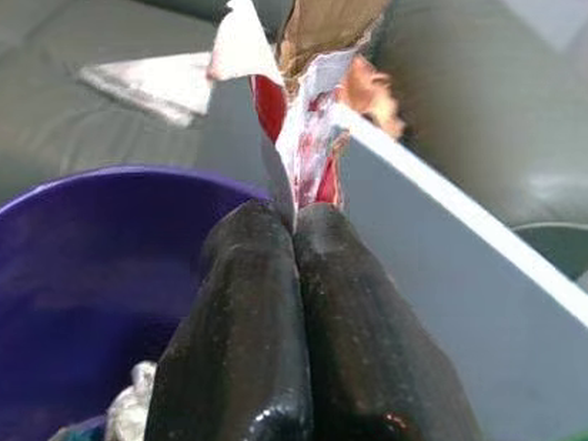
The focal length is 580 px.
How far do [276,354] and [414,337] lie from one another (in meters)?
0.016

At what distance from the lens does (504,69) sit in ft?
2.701

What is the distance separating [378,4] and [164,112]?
67.3 cm

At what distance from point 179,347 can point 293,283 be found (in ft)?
0.050

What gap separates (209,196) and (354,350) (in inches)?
14.76

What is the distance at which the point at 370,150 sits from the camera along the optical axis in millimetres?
438

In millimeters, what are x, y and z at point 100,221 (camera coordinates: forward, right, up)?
(414, -141, -1)

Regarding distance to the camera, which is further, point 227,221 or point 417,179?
point 417,179

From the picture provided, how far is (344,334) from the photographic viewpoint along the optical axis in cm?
6.4

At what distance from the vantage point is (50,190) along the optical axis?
14.55 inches

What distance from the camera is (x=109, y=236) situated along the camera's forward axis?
42.7 cm

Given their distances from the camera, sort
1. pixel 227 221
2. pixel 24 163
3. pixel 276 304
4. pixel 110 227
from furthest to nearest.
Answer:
pixel 24 163
pixel 110 227
pixel 227 221
pixel 276 304

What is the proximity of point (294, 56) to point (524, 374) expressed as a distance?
15.14 inches

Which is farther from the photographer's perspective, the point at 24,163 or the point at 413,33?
the point at 413,33

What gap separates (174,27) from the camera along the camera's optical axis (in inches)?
34.64

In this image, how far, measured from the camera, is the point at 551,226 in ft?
2.141

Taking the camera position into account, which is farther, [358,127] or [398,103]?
[398,103]

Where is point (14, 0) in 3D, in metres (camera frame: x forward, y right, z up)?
(0.800, -0.407, 0.321)

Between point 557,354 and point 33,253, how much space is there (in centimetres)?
35.7

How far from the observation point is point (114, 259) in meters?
0.445

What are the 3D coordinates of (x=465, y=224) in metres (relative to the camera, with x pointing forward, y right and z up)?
(0.416, 0.118, -0.003)

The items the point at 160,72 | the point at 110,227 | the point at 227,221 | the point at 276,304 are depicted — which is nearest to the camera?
the point at 276,304

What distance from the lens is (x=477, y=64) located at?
832mm
